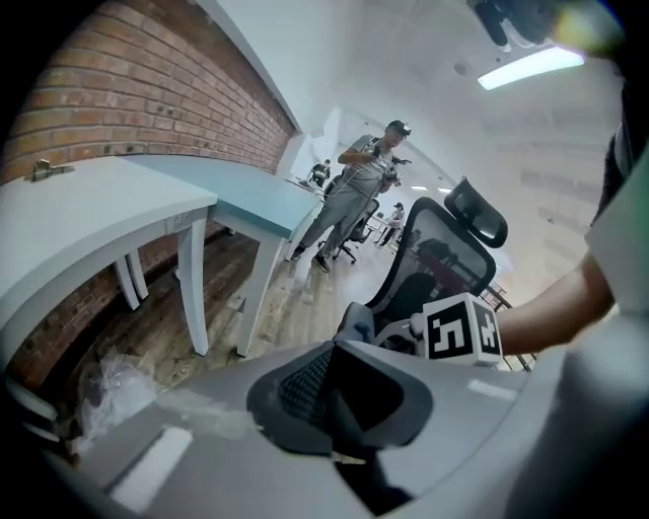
* **the surface at column 381, row 240 vs the surface at column 454, row 200 closest:** surface at column 454, row 200
* **nearer item, the surface at column 355, row 231 vs the surface at column 239, row 337:** surface at column 239, row 337
* **distance camera to the surface at column 302, row 142 (feet):** 6
* **distance from camera to the surface at column 461, row 171 (feet):** 6
* **3D distance between the surface at column 461, row 171 and the surface at column 239, row 337 (feet):** 12
* **sensor-to-surface at column 360, row 300 distance (feet):** 5
